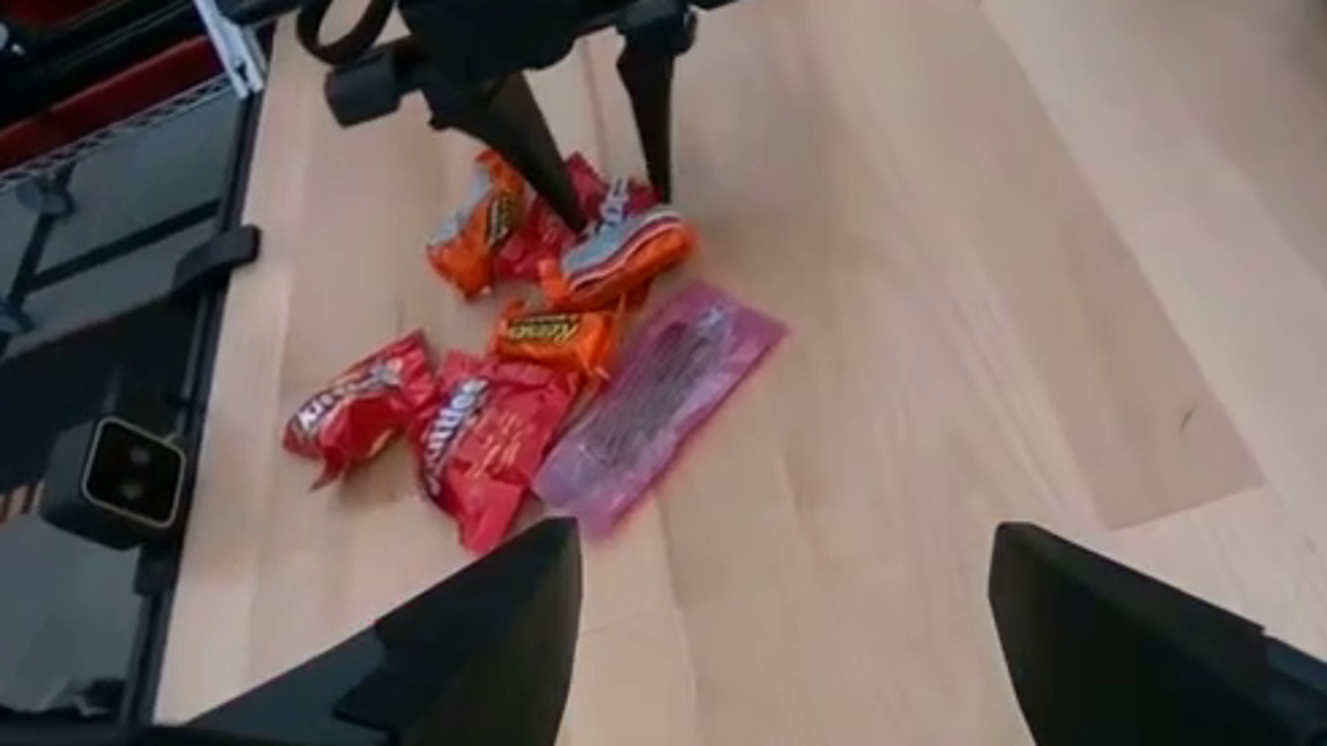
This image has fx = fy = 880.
longest dimension the red candy packet seen at 371,401
Tell me briefly.
Answer:
around 6.5 centimetres
Give me the range from the camera to the red candy packet seen at 371,401. Tell me briefly.
Answer:
About 37.2 centimetres.
How far is it from the orange-wrapped candy seen at 563,339 over to the red candy packet seen at 371,401? Tell me briefly.
Answer:
Best guess: 9.0 centimetres.
Give the depth of the orange-wrapped candy seen at 563,339 relative to the camera. Answer in a sentence.
Answer:
It's roughly 35.6 centimetres from the lens.
